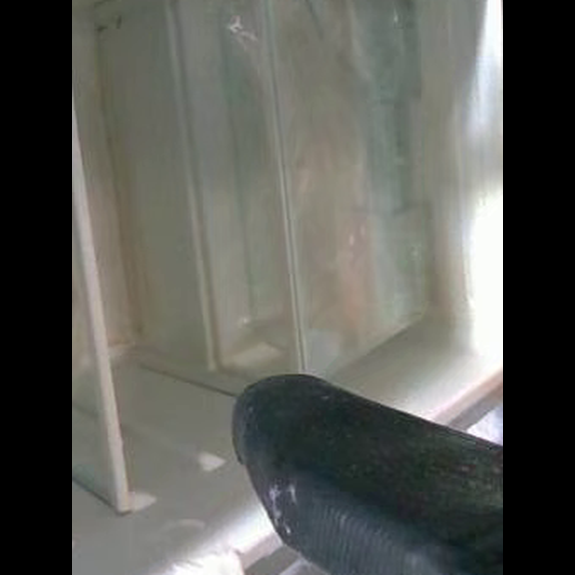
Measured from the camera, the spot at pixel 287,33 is 531 mm away.
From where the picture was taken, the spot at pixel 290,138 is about 543 mm away.
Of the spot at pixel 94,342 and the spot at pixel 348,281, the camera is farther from the spot at pixel 348,281.
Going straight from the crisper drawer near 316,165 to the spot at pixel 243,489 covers 259 mm.
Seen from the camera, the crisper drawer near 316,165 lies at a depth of 574 mm.
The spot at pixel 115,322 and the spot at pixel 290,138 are 305 mm apart.
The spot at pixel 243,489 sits 484 mm from the camera.
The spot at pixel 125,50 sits 636 mm from the camera.
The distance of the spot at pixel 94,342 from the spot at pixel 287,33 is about 283 mm.
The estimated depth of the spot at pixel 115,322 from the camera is 729 mm.
